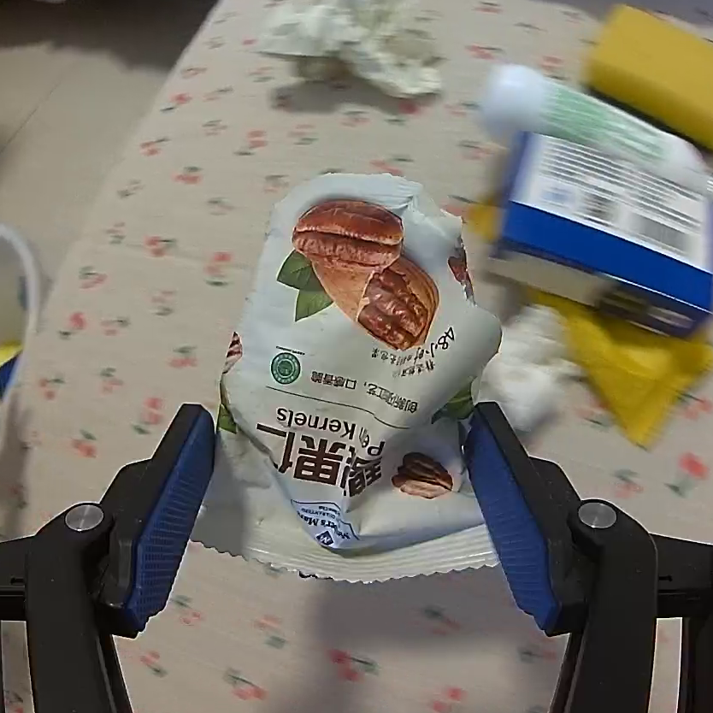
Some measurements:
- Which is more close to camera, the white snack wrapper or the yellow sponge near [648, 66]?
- the white snack wrapper
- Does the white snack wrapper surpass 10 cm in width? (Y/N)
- N
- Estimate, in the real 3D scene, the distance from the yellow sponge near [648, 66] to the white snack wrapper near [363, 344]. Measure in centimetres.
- 22 cm
